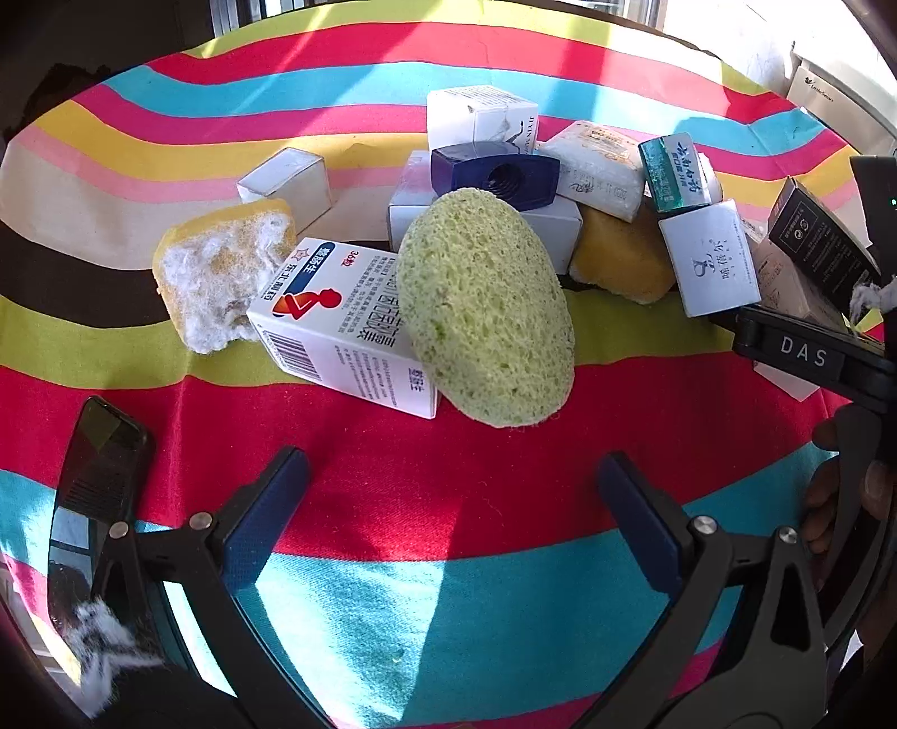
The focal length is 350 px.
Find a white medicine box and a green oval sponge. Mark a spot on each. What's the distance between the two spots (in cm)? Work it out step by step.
White medicine box: at (342, 331), depth ≈ 9.6 cm
Green oval sponge: at (488, 314), depth ≈ 8.6 cm
Difference across the image ≈ 4.0 cm
Depth difference = 9.6 - 8.6 = 1.0 cm
Total distance = √(difference across the image² + depth difference²) = √(4.0² + 1.0²) = 4.1 cm
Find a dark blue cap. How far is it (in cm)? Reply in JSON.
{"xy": [496, 174], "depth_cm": 12.6}
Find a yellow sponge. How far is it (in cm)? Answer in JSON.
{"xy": [222, 275], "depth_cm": 10.8}
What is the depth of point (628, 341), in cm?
14.1
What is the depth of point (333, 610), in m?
0.081
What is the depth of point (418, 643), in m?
0.077
